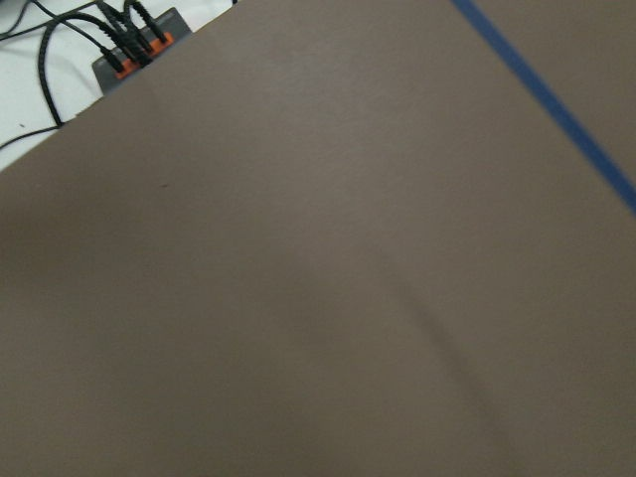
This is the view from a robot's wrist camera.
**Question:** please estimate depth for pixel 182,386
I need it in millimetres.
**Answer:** 265 millimetres

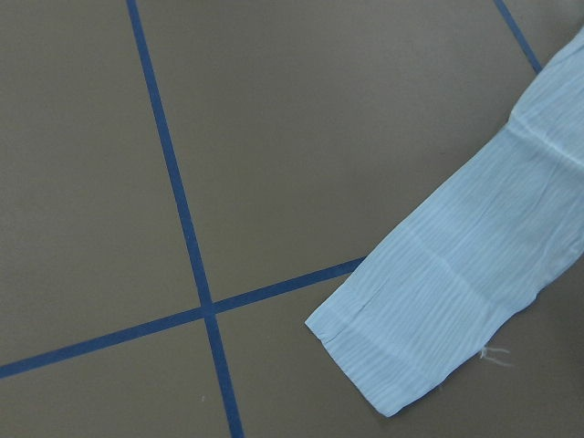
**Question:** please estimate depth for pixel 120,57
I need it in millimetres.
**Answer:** 441 millimetres

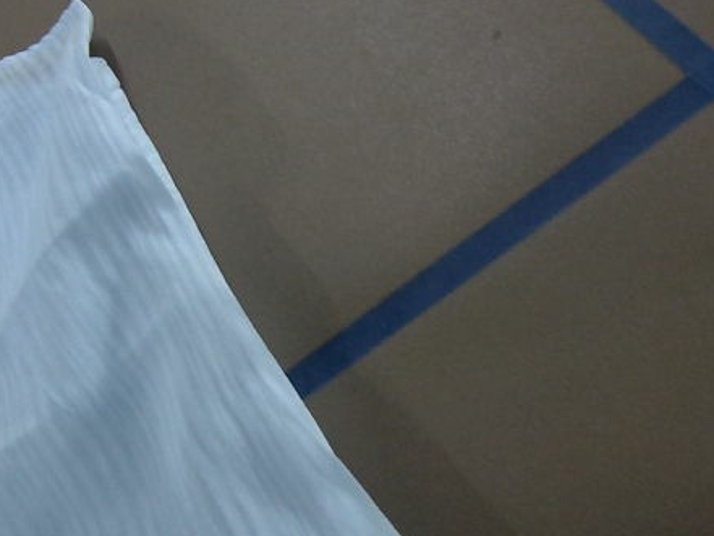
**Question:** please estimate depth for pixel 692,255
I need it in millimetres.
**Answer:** 198 millimetres

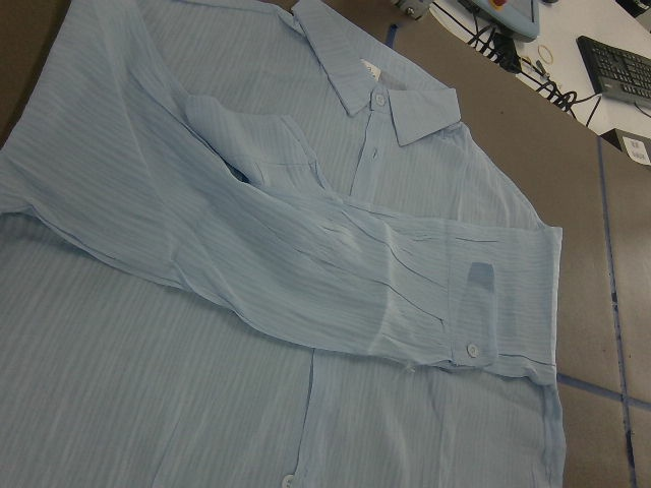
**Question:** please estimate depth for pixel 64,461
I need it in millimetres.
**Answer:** 268 millimetres

